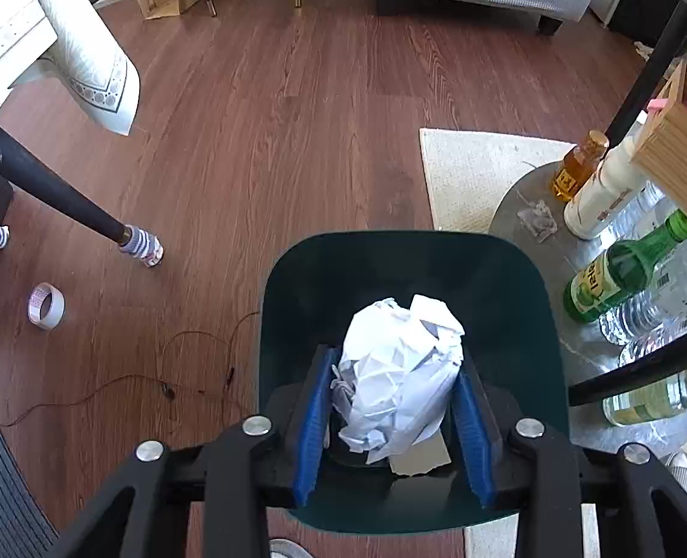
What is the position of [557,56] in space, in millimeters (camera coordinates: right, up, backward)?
(646, 695, -859)

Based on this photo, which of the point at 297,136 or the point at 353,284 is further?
the point at 297,136

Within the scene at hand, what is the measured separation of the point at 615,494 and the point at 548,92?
1017 mm

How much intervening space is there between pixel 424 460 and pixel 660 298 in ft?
1.10

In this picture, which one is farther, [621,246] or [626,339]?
[626,339]

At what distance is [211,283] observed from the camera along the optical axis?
58.6 cm

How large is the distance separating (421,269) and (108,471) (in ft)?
1.91

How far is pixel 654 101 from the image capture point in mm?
225

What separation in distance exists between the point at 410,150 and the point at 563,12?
768 mm

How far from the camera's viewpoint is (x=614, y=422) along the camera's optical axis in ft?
1.11

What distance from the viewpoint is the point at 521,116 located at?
0.73 m

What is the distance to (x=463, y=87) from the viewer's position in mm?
769

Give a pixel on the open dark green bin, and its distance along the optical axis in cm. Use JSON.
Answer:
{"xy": [297, 297], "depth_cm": 32.7}

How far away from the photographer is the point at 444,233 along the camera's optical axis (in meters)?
0.28

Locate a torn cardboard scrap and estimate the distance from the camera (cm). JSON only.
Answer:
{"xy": [421, 457], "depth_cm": 41.9}

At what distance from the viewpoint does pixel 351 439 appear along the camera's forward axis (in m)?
0.10

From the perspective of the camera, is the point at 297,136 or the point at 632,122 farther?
the point at 297,136

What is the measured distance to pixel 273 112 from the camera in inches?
29.10

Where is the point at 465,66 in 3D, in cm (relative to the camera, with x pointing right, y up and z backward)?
(29.9, 54.6, -80.5)

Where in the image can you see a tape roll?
(46, 306)
